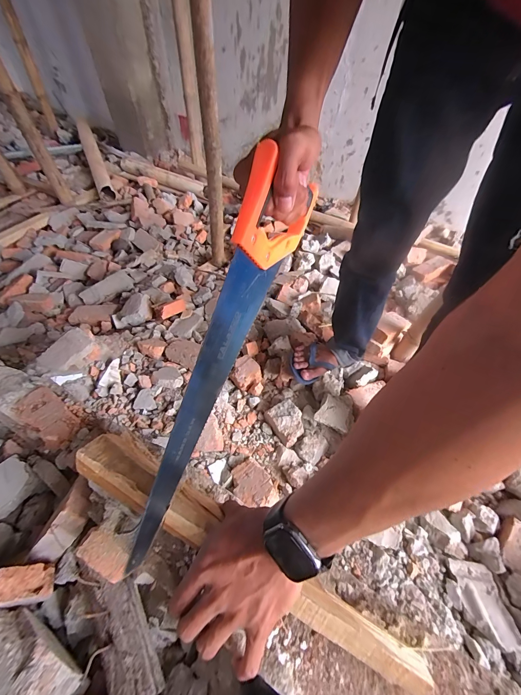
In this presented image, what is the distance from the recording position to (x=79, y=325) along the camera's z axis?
1.02m

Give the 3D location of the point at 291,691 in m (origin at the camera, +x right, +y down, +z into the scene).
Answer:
(0.028, 0.307, 0.262)

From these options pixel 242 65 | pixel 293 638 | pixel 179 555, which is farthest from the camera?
pixel 242 65

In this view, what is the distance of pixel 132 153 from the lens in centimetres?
192.3

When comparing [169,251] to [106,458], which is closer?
[106,458]

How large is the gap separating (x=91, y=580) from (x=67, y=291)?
42.71 inches

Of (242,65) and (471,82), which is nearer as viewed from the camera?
(471,82)

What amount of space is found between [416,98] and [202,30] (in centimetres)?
70.9

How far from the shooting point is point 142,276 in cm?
128.2

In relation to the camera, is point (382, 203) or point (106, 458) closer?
point (106, 458)

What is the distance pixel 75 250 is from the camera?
4.517 ft

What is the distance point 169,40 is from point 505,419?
7.782 feet

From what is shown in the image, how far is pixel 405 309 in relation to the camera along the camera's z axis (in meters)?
1.05

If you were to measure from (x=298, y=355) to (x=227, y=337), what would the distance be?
53.7 centimetres

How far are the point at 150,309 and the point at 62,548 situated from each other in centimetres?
75.0

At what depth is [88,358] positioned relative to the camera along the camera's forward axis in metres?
0.79

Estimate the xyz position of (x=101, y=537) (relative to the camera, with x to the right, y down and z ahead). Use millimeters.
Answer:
(-214, 256, 395)

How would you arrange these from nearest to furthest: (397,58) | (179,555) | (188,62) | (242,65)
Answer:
(179,555) < (397,58) < (188,62) < (242,65)

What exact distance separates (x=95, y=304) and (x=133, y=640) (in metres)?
1.02

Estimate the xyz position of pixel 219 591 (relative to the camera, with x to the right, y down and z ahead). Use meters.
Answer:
(-0.036, 0.216, 0.259)

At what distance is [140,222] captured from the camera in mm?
1495

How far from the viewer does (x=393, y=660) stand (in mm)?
255

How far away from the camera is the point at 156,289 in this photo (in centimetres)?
117.9
